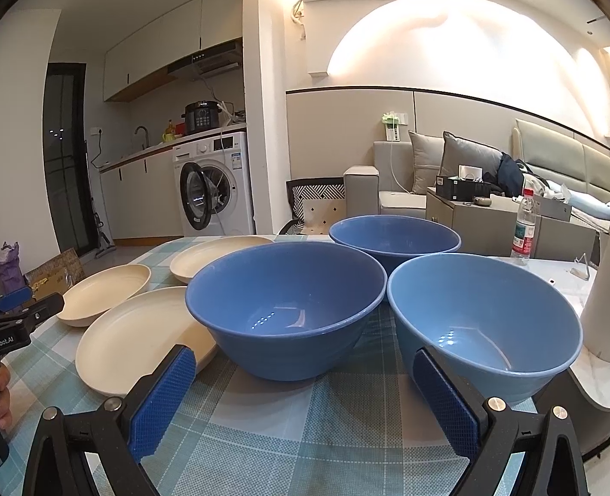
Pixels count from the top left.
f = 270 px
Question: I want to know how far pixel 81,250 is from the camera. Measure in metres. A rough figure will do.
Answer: 1.95 m

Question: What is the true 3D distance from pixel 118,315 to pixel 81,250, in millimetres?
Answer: 2604 mm

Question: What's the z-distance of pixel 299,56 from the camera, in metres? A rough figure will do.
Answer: 1.84 m

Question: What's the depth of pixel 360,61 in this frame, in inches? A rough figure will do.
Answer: 69 in

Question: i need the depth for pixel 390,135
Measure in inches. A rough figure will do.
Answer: 73 in

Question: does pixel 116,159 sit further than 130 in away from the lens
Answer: no

